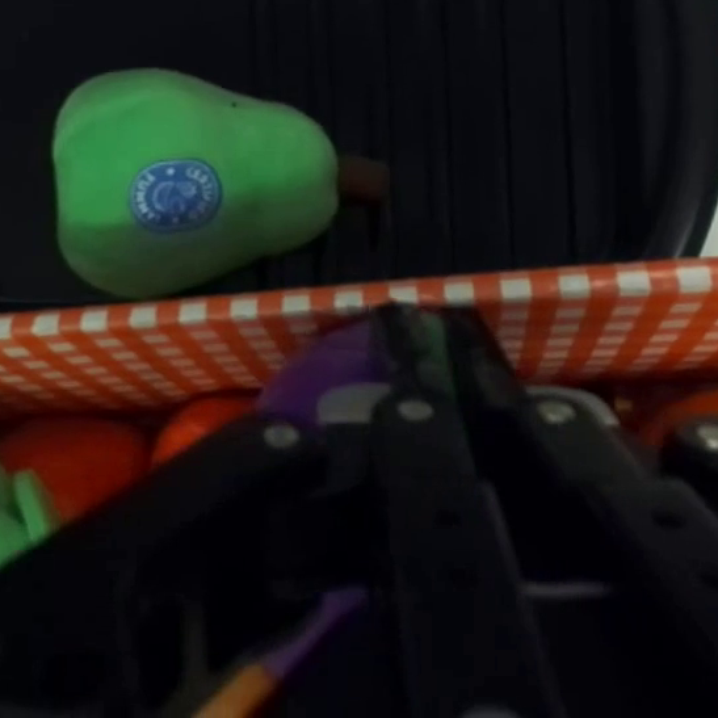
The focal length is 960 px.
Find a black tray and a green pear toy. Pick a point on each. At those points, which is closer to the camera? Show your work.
Black tray: at (474, 103), depth ≈ 29.1 cm
Green pear toy: at (189, 172), depth ≈ 24.1 cm
Compare the depths: 24.1 < 29.1
Closer to the camera: green pear toy
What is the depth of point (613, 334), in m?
0.20
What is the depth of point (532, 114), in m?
0.29
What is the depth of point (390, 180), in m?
0.29
